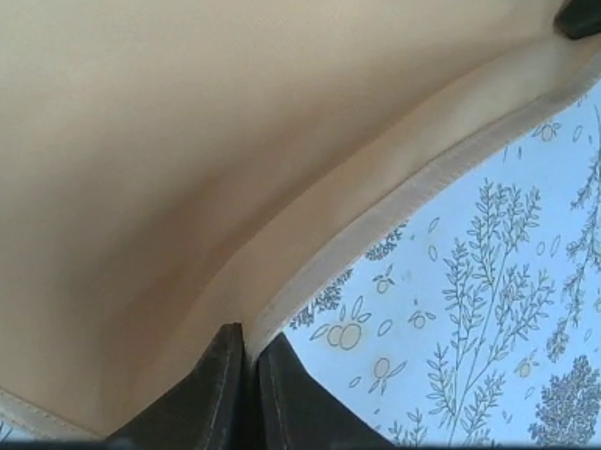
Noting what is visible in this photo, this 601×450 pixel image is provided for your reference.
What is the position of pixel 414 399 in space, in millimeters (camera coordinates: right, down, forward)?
(51, 78, 272)

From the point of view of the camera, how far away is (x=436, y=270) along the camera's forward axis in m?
0.269

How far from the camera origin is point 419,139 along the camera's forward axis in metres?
0.185

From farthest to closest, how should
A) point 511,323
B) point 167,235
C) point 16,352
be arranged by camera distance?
point 511,323 → point 167,235 → point 16,352

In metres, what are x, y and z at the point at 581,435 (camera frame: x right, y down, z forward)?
(0.159, 0.119, 0.350)

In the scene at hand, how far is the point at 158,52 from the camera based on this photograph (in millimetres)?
175

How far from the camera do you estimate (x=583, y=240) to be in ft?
1.065

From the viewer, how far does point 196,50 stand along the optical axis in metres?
0.181

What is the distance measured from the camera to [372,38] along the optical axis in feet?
0.652

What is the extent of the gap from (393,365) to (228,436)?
19.0cm

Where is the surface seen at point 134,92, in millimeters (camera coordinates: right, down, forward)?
(-47, -37, 172)

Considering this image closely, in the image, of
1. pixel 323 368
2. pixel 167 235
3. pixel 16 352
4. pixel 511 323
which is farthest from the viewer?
pixel 511 323

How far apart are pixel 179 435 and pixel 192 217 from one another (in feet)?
0.352

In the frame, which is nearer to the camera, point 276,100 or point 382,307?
point 276,100

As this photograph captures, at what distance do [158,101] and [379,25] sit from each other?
0.246ft

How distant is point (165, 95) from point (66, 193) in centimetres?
4.0

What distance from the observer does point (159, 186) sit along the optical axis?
0.580ft

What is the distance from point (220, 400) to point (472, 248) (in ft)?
0.683

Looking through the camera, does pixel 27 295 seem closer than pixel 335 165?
Yes

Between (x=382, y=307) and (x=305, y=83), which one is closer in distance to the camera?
(x=305, y=83)

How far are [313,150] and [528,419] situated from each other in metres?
0.213

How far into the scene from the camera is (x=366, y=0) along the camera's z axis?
198mm

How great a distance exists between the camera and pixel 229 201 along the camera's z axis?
0.183 metres
